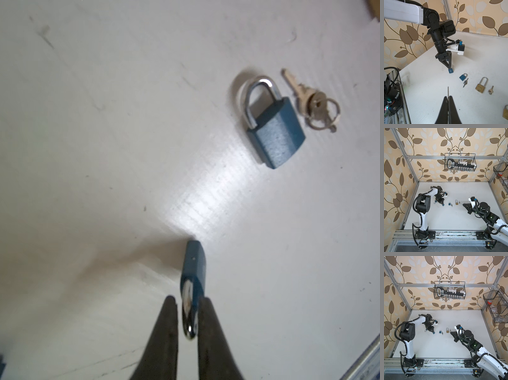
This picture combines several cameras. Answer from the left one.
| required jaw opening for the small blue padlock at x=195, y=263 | 1.1 centimetres |
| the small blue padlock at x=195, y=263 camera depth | 10.4 centimetres |
